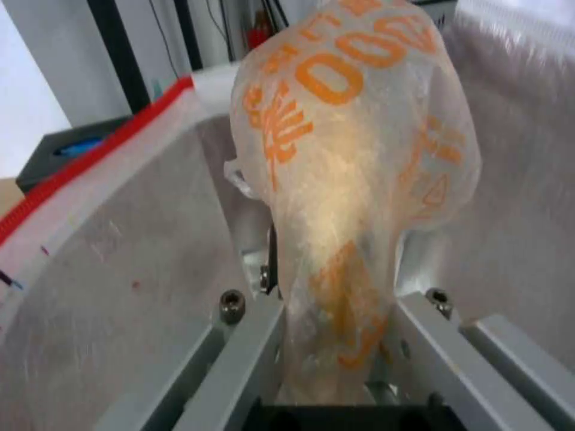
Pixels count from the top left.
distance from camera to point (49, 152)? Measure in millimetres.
roughly 586 millimetres
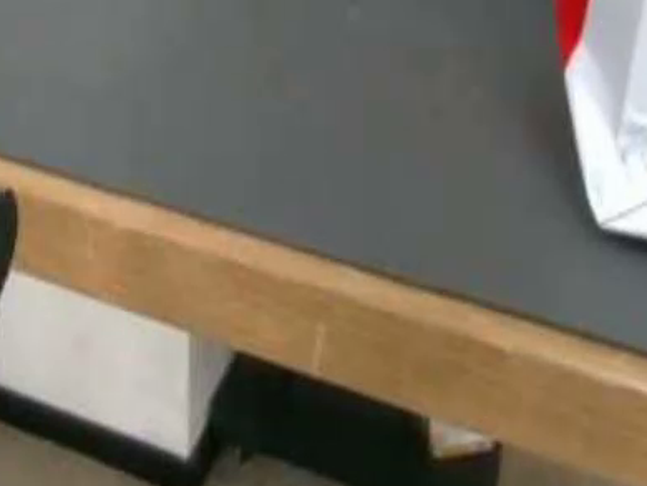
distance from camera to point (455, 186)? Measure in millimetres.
roughly 271 millimetres
